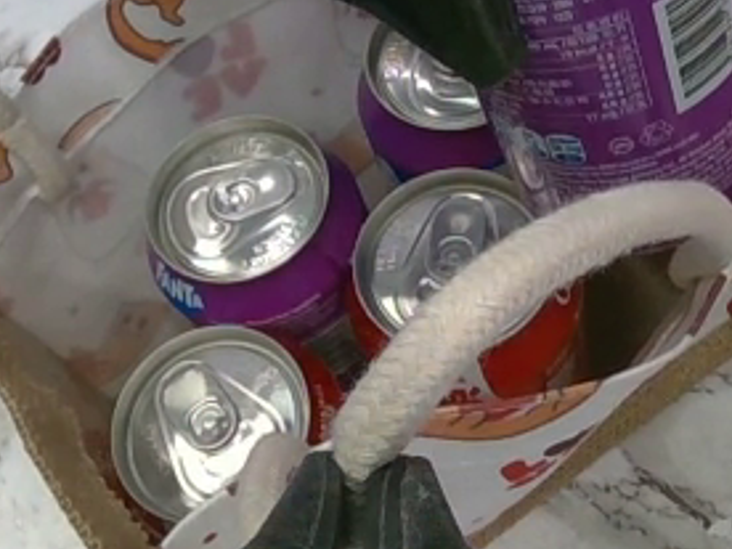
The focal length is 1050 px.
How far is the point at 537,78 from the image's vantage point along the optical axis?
0.206 m

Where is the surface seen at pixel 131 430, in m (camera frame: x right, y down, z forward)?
(-0.061, 0.041, 0.273)

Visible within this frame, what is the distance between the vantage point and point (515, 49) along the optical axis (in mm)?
195

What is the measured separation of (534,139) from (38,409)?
5.13 inches

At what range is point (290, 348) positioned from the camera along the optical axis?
0.280 metres

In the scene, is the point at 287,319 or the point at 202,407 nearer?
the point at 202,407

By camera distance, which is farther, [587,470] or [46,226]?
[587,470]

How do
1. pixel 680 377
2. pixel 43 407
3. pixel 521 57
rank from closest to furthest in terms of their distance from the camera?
pixel 521 57
pixel 43 407
pixel 680 377

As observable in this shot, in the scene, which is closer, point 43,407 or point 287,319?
point 43,407

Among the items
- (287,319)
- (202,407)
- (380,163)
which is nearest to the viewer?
(202,407)

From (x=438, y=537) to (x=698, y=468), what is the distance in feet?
0.882

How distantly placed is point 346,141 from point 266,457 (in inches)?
6.72

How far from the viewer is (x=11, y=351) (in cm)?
26.7

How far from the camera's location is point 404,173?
309mm

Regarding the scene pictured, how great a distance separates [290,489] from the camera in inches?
5.00

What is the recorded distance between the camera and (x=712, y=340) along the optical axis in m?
0.335

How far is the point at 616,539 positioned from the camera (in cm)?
34.6

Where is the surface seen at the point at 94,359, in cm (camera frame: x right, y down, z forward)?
(-8.9, 2.8, 34.7)

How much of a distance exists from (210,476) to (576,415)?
9.2 centimetres

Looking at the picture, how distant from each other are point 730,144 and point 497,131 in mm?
51

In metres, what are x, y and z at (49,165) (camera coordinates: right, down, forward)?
(-0.086, -0.029, 0.292)

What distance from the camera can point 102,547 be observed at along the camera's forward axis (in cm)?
21.9
